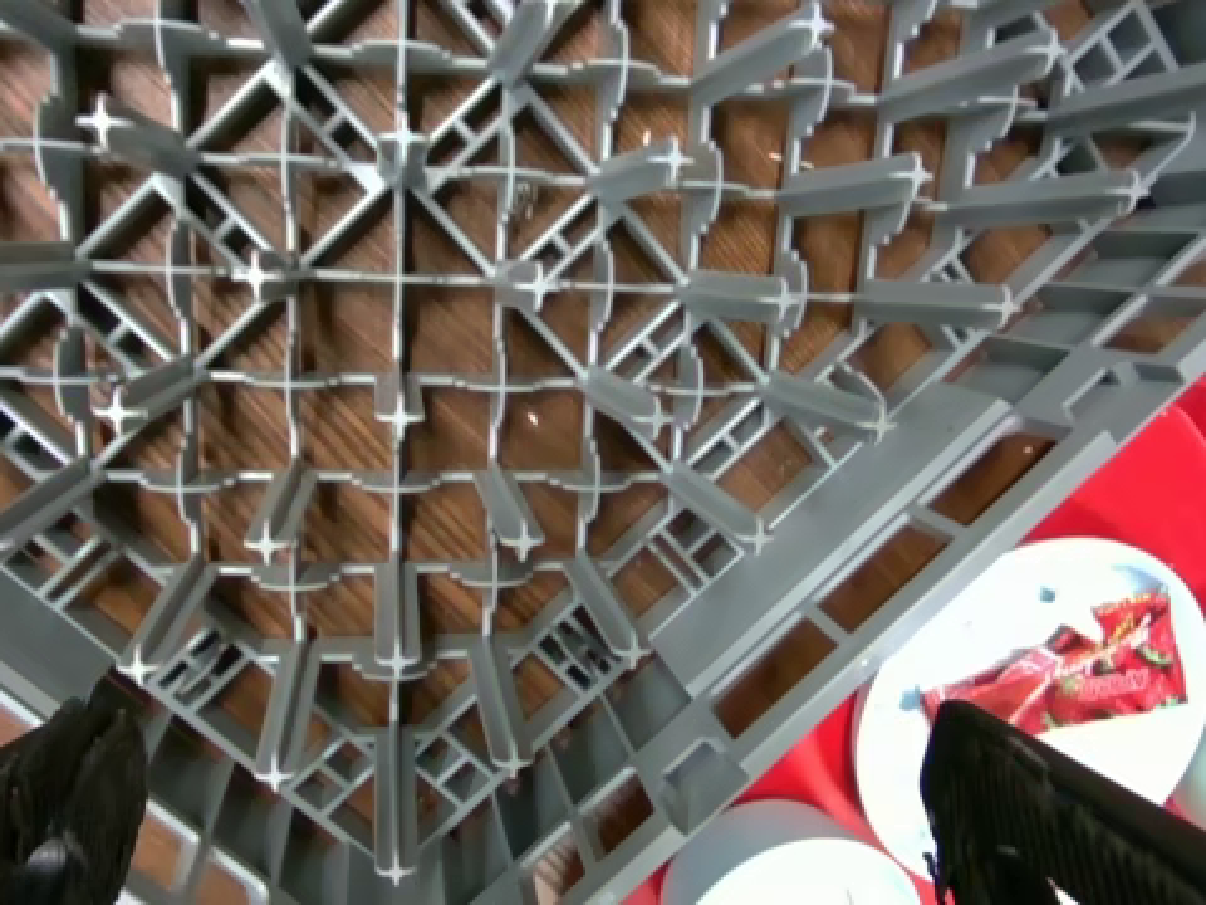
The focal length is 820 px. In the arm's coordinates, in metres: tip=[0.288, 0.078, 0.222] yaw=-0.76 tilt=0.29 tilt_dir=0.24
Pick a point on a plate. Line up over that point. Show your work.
Plate: at (1038, 592)
Where the gripper would land: (436, 418)
Offset right in the picture ≈ 0.267 m
Offset up in the picture ≈ -0.082 m
Picture right, in the arm's axes = (cos(yaw), sin(yaw)) = (cos(-0.76), sin(-0.76)) = (0.725, -0.689)
Picture up, in the arm's axes = (-sin(yaw), cos(yaw)) = (0.689, 0.725)
Move = offset right × picture right + offset up × picture up = 0.267 × (0.725, -0.689) + (-0.082) × (0.689, 0.725) = (0.137, -0.243) m
New position = tip + move = (0.288, 0.078) + (0.137, -0.243) = (0.425, -0.165) m
Length of the move = √(0.137² + (-0.243)²) = 0.279 m
Lined up to begin with (within 0.02 m)? 0.279 ≥ 0.02, so no
